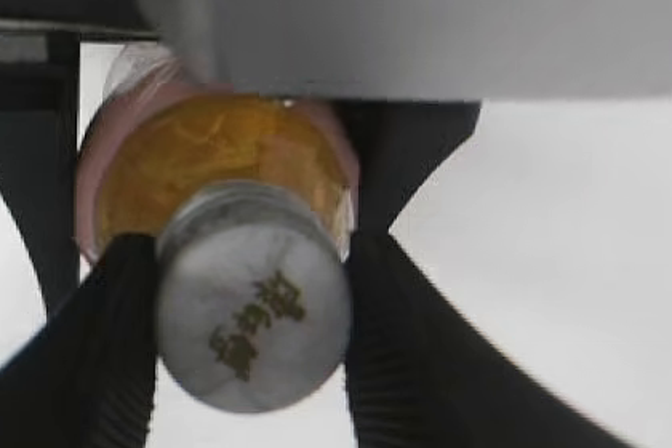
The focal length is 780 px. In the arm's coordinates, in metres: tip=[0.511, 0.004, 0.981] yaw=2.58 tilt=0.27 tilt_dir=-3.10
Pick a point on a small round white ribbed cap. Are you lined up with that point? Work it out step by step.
Small round white ribbed cap: at (252, 317)
Spot straight below the gripper: (255, 295)
Error right in the picture ≈ -0.002 m
Error up in the picture ≈ 0.002 m
Picture right, in the arm's axes = (cos(yaw), sin(yaw)) = (cos(2.58), sin(2.58)) = (-0.846, 0.533)
Picture up, in the arm's axes = (-sin(yaw), cos(yaw)) = (-0.533, -0.846)
Move = error right * picture right + error up * picture up = -0.002 * (-0.846, 0.533) + 0.002 * (-0.533, -0.846) = (0.001, -0.003) m
New position = tip + move = (0.511, 0.004) + (0.001, -0.003) = (0.512, 0.001) m
Distance to move = sqrt(0.001^2 + (-0.003)^2) = 0.003 m
Lined up (within 0.02 m)? 0.003 < 0.02, so yes
